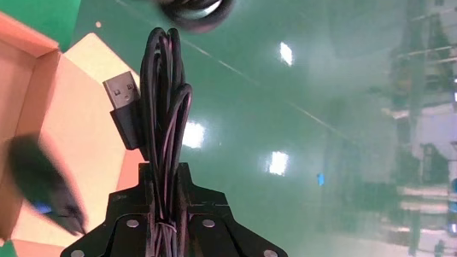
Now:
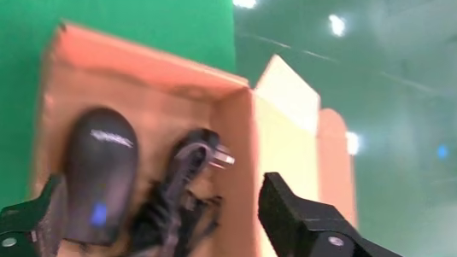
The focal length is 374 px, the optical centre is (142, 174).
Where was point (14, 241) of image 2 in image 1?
on the gripper
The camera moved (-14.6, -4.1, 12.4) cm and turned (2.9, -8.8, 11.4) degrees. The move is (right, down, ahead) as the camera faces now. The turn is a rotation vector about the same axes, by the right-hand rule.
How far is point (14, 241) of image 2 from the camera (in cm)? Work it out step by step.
Same point in image 1: it moves with the camera, so can't triangulate
Depth ≈ 10.7 cm
